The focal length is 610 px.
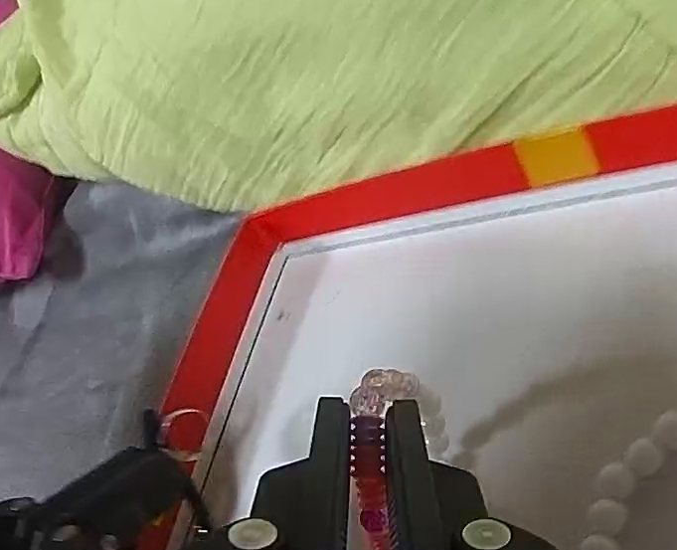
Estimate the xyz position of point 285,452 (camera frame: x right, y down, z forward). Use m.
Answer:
(-0.019, 0.063, 0.213)

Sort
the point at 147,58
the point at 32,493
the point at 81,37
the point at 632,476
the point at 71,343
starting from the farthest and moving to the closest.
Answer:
the point at 71,343 > the point at 32,493 > the point at 81,37 > the point at 147,58 > the point at 632,476

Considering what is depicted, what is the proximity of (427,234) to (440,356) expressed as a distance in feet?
0.184

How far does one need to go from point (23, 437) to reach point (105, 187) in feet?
0.602

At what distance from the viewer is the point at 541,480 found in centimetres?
15.0

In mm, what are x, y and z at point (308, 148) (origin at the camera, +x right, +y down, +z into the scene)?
(-13, -54, 258)

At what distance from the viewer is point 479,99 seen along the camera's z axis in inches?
8.16

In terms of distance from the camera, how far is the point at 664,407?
0.141 metres

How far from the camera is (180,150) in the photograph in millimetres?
274

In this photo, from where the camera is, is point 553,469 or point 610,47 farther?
point 610,47

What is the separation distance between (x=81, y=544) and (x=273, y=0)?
0.197 m

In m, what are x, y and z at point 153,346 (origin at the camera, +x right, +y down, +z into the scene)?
(-0.099, 0.039, 0.317)

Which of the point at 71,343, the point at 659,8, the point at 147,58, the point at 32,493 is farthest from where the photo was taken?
the point at 71,343

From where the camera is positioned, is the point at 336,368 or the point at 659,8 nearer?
the point at 659,8

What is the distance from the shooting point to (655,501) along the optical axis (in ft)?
0.413

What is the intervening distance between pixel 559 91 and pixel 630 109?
2.6 cm

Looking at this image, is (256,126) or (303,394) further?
(256,126)

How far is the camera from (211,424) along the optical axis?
23.7 centimetres

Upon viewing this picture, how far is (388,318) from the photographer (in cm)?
22.1

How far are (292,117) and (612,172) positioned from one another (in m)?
0.130

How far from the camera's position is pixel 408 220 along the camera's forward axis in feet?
0.786

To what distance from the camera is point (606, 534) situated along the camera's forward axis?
0.126 m

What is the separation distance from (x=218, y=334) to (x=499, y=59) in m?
0.154
